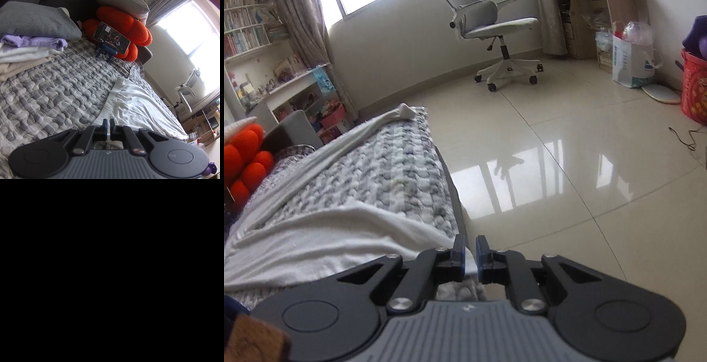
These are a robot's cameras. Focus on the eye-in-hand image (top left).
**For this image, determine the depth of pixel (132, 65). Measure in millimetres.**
581

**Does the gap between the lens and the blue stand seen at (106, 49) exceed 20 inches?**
no

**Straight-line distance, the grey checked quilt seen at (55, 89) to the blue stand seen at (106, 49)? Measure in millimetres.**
251

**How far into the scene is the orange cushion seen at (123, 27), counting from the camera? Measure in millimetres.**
380

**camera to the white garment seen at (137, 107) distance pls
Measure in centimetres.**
30.0

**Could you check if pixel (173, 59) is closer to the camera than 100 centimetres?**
no

